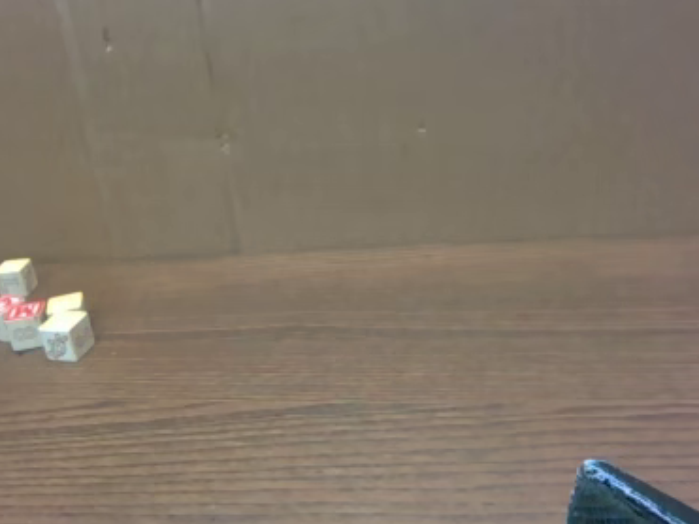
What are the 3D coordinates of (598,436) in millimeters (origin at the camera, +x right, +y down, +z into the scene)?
(141, 101, 371)

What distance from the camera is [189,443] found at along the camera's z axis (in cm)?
38.0

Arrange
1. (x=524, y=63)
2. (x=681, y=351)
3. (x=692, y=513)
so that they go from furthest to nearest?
(x=524, y=63)
(x=681, y=351)
(x=692, y=513)

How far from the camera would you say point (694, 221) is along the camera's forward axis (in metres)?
0.607

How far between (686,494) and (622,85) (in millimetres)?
357

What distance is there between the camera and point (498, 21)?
53.9 centimetres

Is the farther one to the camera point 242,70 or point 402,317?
point 242,70

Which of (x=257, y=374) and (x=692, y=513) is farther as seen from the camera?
(x=257, y=374)

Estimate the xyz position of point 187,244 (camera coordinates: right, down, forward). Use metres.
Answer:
(-0.177, -0.019, 0.649)

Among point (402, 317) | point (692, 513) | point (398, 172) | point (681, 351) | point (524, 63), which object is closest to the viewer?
point (692, 513)

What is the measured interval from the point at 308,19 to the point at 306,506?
0.410 meters

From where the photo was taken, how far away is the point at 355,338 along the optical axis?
1.585 feet

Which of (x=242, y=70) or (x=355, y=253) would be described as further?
(x=355, y=253)

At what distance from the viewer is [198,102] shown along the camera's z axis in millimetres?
583

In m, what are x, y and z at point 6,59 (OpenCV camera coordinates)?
(-0.346, -0.206, 0.578)

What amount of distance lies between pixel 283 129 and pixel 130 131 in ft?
0.518

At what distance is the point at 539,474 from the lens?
0.346 meters

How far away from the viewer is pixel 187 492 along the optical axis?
0.342 meters

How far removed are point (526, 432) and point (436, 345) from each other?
105 mm

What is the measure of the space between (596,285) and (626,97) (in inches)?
6.58

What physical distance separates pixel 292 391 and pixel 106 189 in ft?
1.131

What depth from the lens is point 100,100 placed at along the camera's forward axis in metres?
0.589

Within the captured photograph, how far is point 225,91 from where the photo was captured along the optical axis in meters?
0.577
